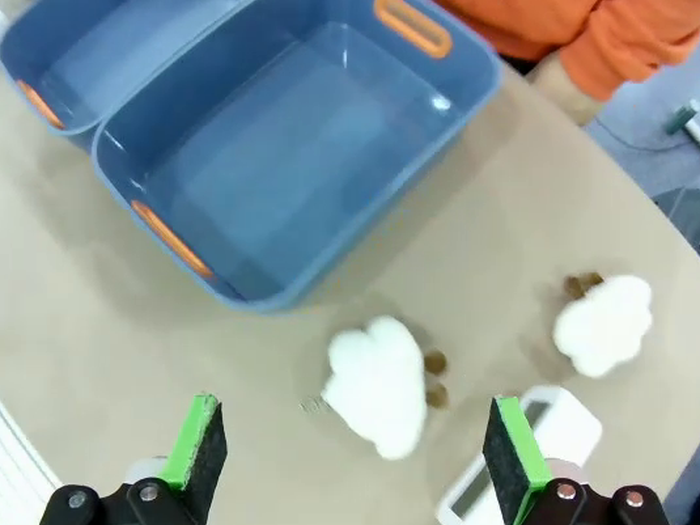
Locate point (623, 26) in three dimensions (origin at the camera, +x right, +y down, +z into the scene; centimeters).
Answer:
(26.0, -22.6, 35.9)

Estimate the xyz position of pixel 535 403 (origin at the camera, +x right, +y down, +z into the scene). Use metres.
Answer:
(0.146, 0.110, 0.341)

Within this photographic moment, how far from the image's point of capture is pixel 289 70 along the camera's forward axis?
42.5 cm

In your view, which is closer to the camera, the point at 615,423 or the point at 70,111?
the point at 615,423

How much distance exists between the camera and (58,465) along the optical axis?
0.35 metres

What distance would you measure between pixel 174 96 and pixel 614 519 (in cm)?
39.3

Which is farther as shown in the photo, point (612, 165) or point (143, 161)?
point (612, 165)

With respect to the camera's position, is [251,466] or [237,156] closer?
[251,466]

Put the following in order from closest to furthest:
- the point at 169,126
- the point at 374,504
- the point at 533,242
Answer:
the point at 374,504 → the point at 169,126 → the point at 533,242

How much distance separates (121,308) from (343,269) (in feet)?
0.65

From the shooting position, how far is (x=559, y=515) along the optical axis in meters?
0.08

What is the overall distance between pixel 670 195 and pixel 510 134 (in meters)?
0.88

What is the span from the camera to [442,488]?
357 millimetres

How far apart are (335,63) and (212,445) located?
0.39m

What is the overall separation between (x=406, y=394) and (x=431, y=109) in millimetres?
255

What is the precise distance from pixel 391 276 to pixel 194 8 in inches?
13.94

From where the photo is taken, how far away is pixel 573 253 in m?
0.41

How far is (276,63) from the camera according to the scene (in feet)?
1.40

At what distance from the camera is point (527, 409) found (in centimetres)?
34.6

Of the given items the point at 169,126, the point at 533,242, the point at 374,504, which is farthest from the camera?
the point at 533,242

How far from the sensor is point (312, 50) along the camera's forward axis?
1.413 feet

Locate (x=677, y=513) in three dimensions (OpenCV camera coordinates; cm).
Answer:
(105.5, 78.7, 109.9)

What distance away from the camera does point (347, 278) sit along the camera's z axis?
1.292 ft
